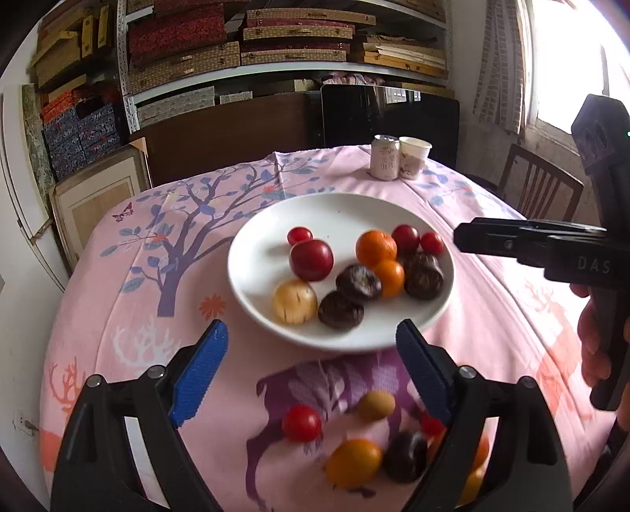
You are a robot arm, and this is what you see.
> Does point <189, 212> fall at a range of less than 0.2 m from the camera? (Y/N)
N.
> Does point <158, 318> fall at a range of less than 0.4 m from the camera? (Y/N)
Y.
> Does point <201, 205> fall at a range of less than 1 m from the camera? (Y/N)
Y.
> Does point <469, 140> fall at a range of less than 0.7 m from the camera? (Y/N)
N.
